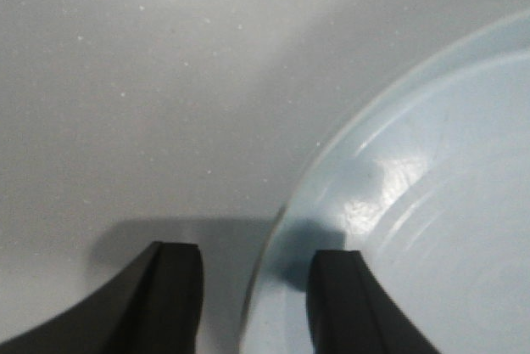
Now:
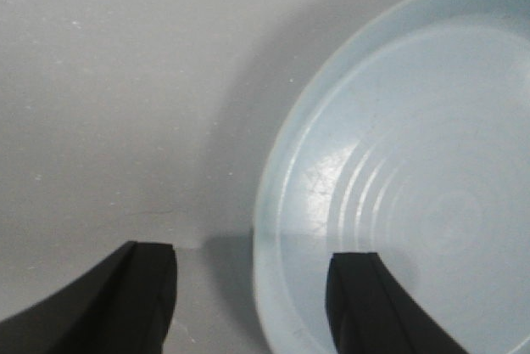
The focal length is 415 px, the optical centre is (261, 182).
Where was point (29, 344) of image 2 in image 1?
on the gripper
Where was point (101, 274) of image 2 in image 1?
on the gripper
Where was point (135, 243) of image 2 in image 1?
on the gripper
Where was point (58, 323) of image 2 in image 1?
on the gripper
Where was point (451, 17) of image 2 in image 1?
out of view
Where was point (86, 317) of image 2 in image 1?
on the gripper
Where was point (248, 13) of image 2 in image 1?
out of view
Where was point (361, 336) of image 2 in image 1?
on the gripper
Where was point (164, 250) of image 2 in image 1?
on the gripper
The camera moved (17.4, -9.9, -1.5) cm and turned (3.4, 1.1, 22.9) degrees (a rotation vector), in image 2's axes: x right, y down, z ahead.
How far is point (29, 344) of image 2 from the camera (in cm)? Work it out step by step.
In image 1: it moves with the camera, so can't triangulate
Depth by eye ≈ 6.9 cm
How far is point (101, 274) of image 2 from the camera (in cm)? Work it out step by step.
In image 1: it moves with the camera, so can't triangulate
Depth by eye ≈ 9.3 cm
